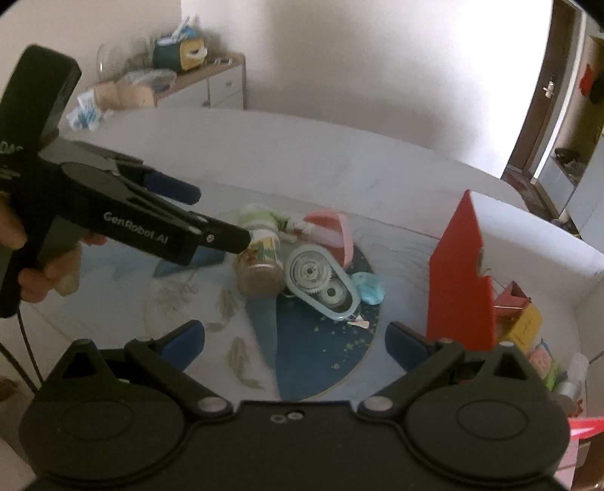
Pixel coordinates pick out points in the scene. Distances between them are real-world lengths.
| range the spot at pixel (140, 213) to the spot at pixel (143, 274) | 205 mm |
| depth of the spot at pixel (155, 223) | 117 mm |
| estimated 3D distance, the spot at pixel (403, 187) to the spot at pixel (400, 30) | 863 mm |
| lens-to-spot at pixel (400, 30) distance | 757 mm |
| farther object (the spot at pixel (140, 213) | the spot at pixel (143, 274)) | The spot at pixel (143, 274) |
